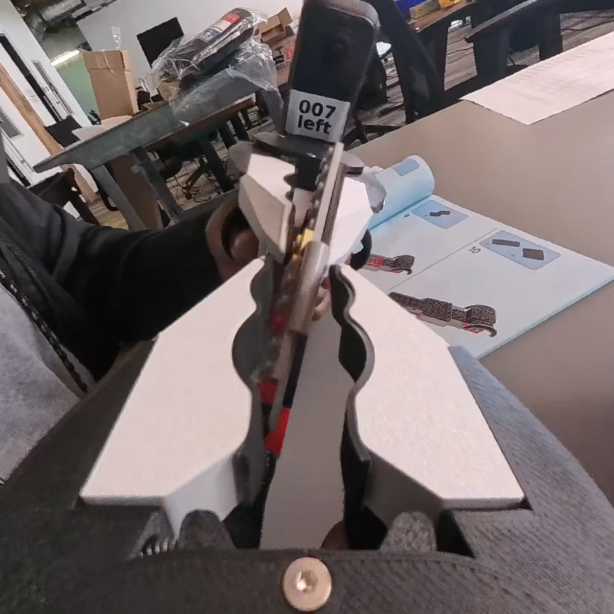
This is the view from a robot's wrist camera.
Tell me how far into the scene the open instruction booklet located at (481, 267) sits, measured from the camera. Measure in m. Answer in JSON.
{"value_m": 0.293}
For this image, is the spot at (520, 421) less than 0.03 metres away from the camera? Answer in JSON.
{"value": false}
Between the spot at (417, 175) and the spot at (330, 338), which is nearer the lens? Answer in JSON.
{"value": "spot at (330, 338)"}
